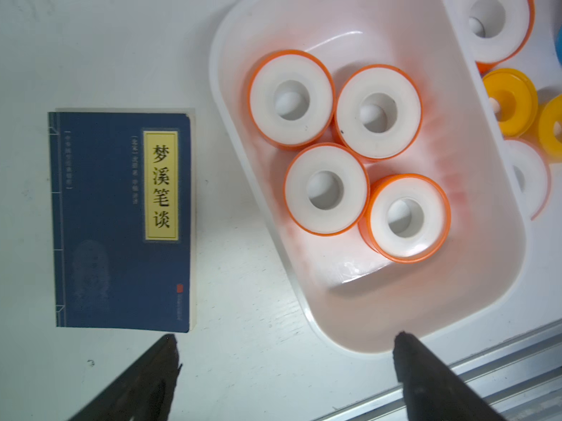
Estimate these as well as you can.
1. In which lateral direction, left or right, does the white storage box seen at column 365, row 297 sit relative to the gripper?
From what I can see, right.
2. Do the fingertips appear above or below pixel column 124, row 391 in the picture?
The fingertips appear above pixel column 124, row 391 in the picture.
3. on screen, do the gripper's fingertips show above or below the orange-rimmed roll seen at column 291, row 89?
The gripper's fingertips appear below the orange-rimmed roll seen at column 291, row 89 in the image.
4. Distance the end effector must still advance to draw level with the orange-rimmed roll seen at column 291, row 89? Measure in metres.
Something like 0.17 m.
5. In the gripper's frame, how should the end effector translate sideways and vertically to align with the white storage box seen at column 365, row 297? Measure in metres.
Shift 0.06 m right and 0.07 m down.
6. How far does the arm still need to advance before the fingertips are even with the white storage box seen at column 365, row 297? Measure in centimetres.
Something like 10 cm.
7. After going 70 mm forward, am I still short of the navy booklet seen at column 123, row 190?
yes
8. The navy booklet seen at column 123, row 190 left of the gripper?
yes
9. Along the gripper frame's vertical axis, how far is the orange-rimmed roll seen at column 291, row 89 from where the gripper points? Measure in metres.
Go 0.08 m up.
